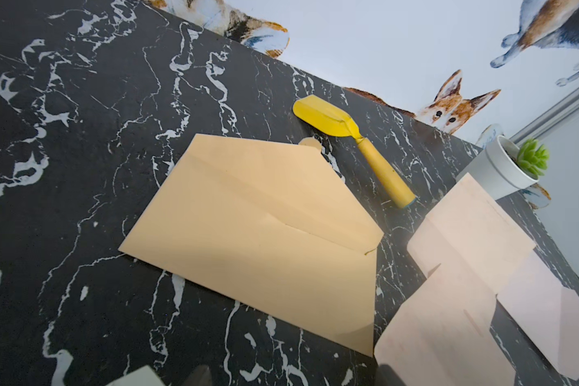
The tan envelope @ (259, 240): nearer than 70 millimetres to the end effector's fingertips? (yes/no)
no

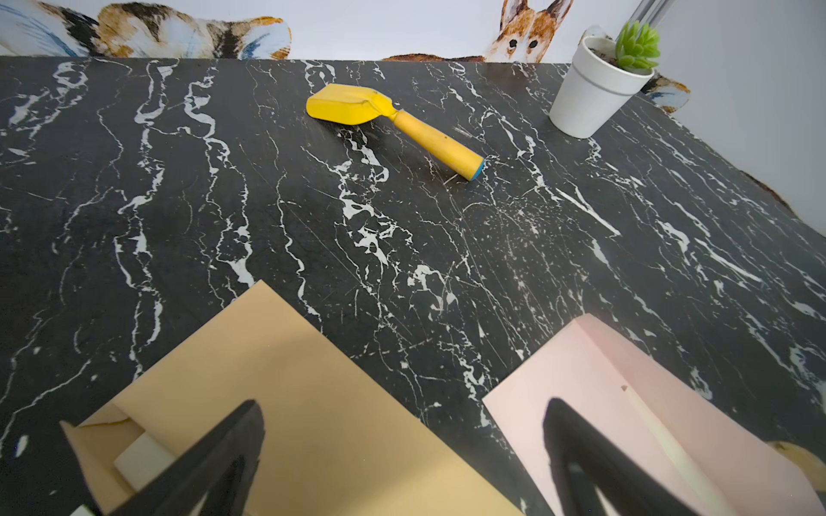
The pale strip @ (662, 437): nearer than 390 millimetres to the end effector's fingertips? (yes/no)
yes

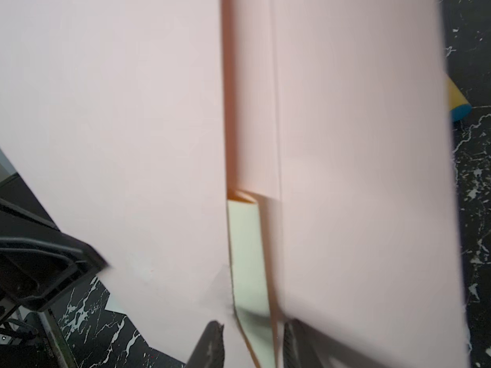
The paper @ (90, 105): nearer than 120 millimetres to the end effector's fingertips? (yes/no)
yes

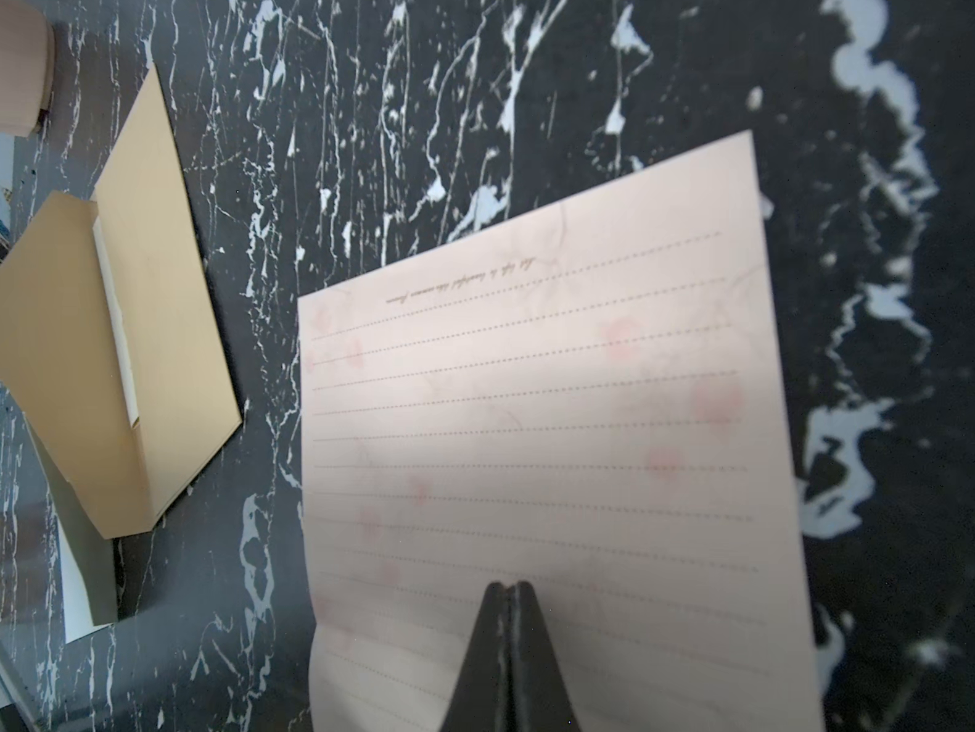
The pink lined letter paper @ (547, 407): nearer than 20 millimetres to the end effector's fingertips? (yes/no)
no

